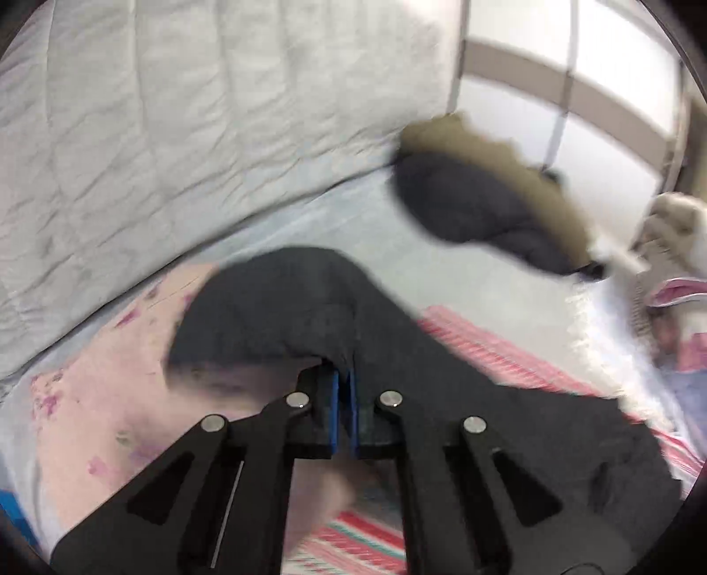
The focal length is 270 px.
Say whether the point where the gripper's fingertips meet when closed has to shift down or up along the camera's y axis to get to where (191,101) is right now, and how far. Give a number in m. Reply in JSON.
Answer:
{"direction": "up", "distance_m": 0.266}

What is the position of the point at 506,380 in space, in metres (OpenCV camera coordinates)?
(0.223, 0.137, 0.312)

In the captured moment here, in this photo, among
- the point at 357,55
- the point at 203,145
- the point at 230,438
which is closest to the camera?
the point at 230,438

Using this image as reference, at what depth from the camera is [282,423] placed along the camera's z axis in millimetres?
67

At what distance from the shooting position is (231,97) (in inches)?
11.68

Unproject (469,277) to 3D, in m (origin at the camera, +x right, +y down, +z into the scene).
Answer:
(0.227, -0.008, 0.461)

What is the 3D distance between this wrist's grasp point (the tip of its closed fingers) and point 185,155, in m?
0.322

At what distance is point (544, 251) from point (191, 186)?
0.656m

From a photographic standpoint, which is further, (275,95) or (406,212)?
(406,212)

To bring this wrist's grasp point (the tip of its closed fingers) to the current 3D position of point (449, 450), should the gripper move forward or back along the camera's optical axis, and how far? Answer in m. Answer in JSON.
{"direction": "back", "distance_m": 0.071}

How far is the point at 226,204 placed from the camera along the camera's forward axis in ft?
1.205

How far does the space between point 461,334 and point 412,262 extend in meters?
0.164

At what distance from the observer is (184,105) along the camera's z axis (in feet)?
0.817

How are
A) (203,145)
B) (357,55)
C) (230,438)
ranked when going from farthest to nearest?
(357,55)
(203,145)
(230,438)

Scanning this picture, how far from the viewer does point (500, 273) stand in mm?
480

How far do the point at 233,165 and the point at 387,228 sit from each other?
32.6 centimetres

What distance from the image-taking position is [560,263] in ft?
1.530

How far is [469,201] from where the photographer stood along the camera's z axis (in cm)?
49.4

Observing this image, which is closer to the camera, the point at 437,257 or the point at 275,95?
the point at 275,95

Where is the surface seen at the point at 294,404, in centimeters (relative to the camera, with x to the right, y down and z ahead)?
(-1.5, 3.7, 7.6)

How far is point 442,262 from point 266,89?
16.84 inches

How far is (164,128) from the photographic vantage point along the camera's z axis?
0.242 meters

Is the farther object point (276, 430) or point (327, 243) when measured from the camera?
point (327, 243)

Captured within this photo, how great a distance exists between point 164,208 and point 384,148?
0.559m

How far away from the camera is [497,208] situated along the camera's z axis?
47.9 centimetres

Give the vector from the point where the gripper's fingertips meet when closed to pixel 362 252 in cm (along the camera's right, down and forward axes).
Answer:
(3.1, -8.7, 35.5)

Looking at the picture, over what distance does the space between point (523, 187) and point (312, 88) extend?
473 millimetres
